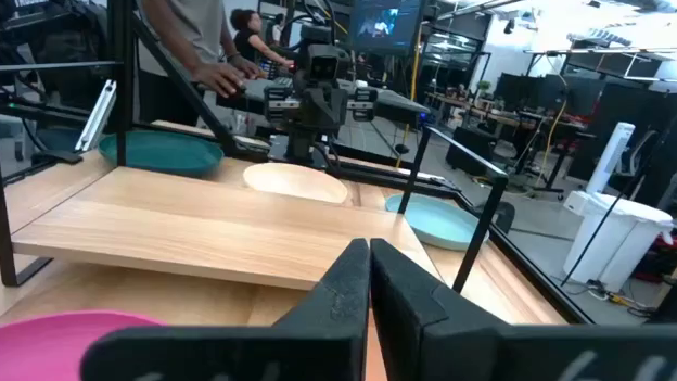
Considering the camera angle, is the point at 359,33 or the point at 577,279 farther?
the point at 577,279

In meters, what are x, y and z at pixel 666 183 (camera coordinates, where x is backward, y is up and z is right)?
(-3.944, 0.072, 3.687)

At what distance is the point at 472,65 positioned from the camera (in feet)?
14.328

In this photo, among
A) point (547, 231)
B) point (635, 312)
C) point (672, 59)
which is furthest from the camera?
point (672, 59)

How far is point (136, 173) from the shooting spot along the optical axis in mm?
451

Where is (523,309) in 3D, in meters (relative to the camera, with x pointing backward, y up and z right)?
(-0.446, -0.152, 0.235)

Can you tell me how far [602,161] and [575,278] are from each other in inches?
80.04

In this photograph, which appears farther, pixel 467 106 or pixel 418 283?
pixel 467 106

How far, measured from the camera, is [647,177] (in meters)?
4.186

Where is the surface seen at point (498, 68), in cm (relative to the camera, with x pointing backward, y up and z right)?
(-444.0, 153.4, 202.1)

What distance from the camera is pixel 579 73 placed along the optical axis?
13.816 feet

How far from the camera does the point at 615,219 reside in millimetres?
2319

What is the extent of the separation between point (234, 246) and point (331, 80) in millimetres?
332

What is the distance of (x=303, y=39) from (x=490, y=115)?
4195 millimetres

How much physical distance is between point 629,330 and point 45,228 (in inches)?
15.84

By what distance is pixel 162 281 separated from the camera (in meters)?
0.345

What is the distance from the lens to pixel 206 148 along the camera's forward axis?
0.661 metres

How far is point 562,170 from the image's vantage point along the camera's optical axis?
4.402 meters

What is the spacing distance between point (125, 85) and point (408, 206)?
577 mm

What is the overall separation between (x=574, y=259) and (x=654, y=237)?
19.07 inches

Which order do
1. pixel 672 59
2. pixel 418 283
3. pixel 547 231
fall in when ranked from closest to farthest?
pixel 418 283
pixel 547 231
pixel 672 59

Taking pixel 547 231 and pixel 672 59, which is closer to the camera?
pixel 547 231

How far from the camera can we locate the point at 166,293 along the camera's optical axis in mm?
330
